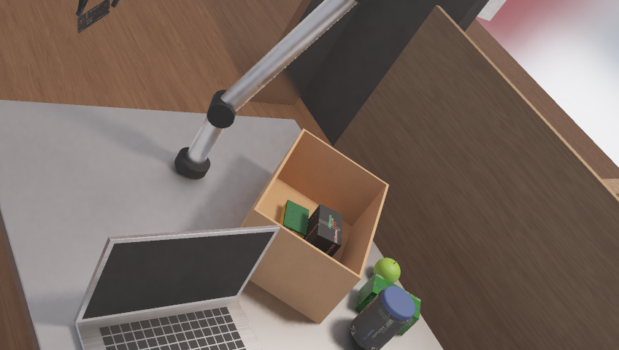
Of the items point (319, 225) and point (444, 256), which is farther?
point (444, 256)

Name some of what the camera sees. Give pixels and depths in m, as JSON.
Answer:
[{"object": "box", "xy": [325, 230], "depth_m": 1.488}, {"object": "jar", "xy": [382, 318], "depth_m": 1.335}]

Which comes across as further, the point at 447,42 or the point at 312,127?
the point at 312,127

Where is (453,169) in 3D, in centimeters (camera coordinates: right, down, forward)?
(41.3, -1.6, 181.4)

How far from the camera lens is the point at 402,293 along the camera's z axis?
137.4 cm

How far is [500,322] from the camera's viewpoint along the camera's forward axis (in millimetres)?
1707

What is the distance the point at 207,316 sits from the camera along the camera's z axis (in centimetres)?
122.5

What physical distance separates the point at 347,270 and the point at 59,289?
0.545 metres

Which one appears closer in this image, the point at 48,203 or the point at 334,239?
the point at 48,203

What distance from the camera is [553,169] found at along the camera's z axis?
5.225 ft

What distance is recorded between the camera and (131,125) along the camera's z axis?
152.8cm

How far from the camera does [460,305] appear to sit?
180.1cm

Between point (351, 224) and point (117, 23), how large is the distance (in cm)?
186.5

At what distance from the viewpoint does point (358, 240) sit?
4.954 ft

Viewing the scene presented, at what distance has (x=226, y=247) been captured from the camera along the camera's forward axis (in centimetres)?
115.0

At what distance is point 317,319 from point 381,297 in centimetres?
14.8

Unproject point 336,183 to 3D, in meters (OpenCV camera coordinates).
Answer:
(0.069, 0.022, 1.634)

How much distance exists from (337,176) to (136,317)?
26.15 inches
